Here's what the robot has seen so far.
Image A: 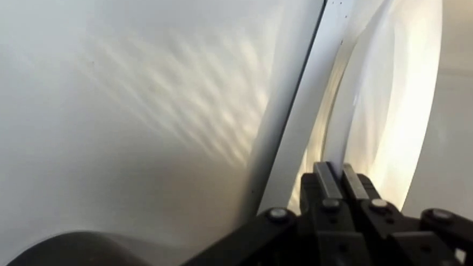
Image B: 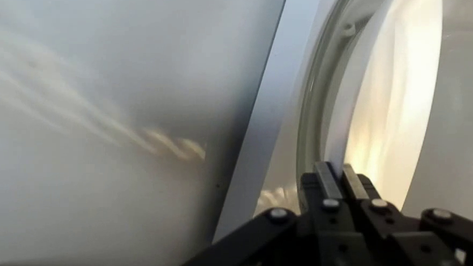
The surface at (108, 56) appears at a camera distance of 0.192 m.
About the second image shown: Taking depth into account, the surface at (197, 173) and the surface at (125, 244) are 0.065 m apart.
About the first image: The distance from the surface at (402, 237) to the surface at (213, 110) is 0.196 m.
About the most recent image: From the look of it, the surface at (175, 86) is 0.227 m from the camera.
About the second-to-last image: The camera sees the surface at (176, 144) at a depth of 0.258 m.
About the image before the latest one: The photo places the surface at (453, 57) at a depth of 0.473 m.
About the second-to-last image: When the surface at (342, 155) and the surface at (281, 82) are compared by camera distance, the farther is the surface at (281, 82).
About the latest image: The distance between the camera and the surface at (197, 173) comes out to 0.257 m.
